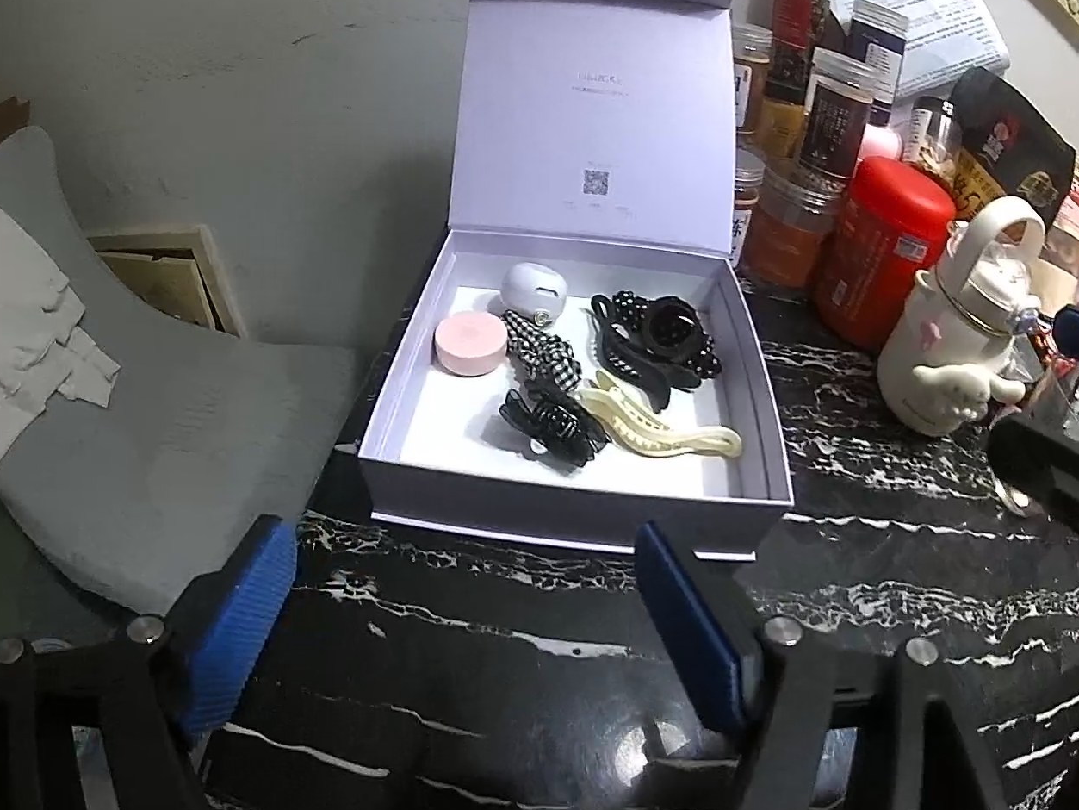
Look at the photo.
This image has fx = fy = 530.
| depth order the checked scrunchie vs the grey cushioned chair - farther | The grey cushioned chair. |
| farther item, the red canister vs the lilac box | The red canister. |
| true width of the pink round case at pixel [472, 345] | 1.9 inches. |
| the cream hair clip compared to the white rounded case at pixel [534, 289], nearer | The cream hair clip. |
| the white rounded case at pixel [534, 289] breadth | 1.9 inches. |
